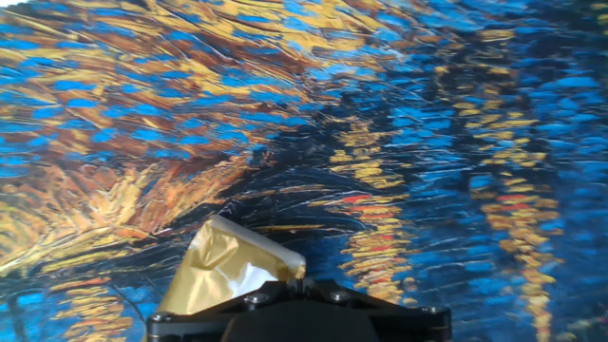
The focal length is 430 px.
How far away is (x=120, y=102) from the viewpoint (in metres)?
0.351

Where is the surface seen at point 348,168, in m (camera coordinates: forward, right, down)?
(0.368, 0.035, 0.001)

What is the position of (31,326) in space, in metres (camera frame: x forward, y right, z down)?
(0.347, -0.222, 0.128)

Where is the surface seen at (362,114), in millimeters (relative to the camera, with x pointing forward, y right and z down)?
(369, 47, -45)

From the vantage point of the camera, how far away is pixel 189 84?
14.00 inches

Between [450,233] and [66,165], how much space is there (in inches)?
12.84

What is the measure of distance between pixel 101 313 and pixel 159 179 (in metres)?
0.119

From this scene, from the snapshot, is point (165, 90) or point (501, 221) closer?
point (165, 90)

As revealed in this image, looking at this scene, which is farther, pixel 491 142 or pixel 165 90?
pixel 491 142

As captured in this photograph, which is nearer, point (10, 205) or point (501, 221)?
point (10, 205)

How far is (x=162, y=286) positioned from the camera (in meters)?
0.354

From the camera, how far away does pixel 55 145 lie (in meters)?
0.346

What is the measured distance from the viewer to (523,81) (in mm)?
384

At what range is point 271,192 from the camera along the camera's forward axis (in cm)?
36.3

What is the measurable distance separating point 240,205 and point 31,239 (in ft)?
0.548

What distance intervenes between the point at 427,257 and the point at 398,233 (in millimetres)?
34

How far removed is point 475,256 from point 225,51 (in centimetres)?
27.8

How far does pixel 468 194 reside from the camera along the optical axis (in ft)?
1.242

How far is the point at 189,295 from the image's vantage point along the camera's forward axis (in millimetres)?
306

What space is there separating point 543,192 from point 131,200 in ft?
1.168

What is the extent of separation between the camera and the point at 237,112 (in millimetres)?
359
